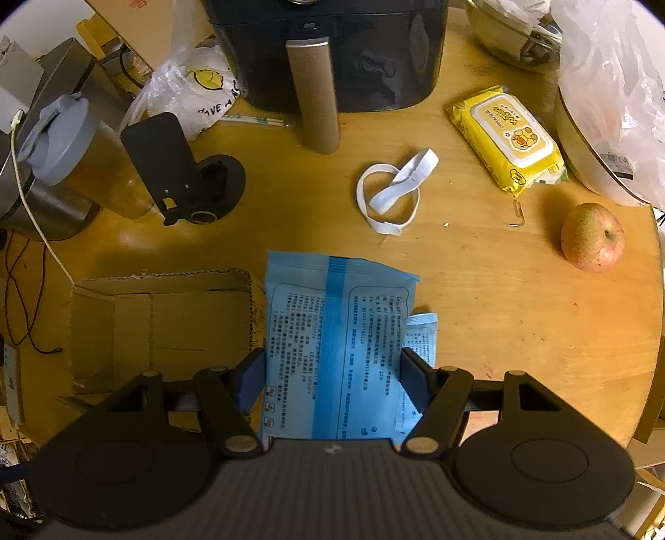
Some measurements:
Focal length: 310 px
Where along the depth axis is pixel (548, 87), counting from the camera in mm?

315 millimeters.

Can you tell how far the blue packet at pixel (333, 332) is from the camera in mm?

134 millimeters.

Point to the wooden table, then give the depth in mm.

(520, 312), 271 millimeters

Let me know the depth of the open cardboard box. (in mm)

307 millimeters.

